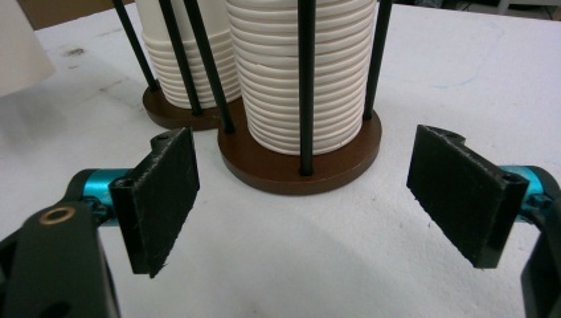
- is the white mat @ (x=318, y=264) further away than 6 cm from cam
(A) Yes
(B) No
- (A)
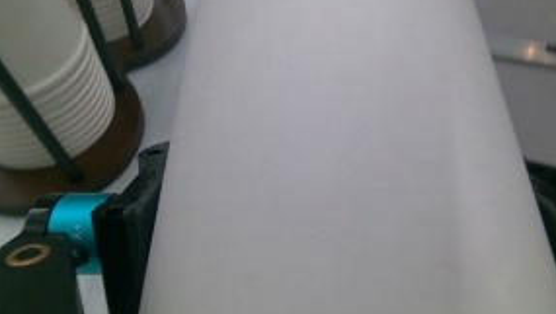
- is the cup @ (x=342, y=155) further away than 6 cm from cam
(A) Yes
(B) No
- (A)
